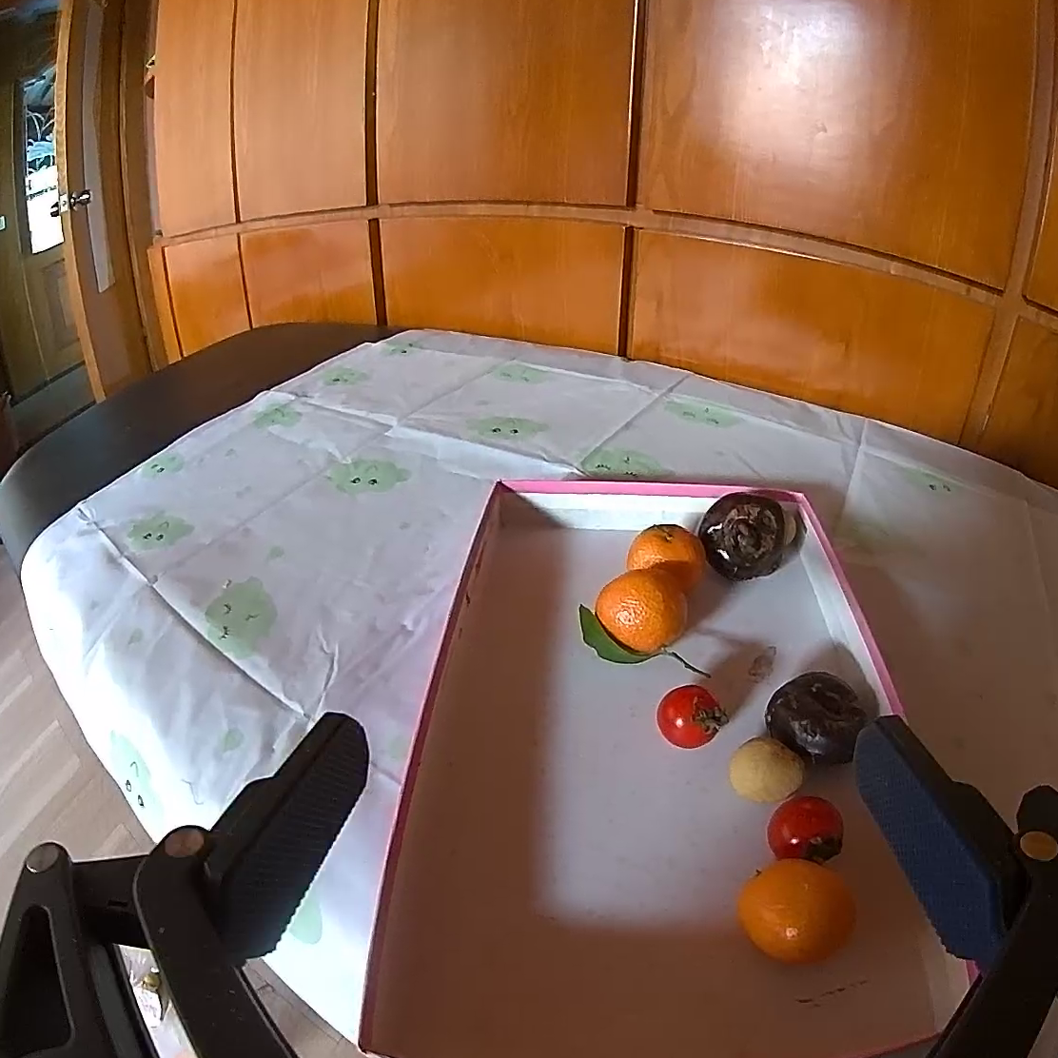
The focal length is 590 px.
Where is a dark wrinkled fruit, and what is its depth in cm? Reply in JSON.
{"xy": [744, 531], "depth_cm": 29.9}
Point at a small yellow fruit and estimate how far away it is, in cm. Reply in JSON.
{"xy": [765, 772], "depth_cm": 19.5}
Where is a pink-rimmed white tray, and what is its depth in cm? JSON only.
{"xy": [558, 935], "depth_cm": 16.3}
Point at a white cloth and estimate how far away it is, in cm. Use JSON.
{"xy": [268, 574], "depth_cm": 30.6}
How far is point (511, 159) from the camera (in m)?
0.543
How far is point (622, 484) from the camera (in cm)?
33.9
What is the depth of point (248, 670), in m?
0.245
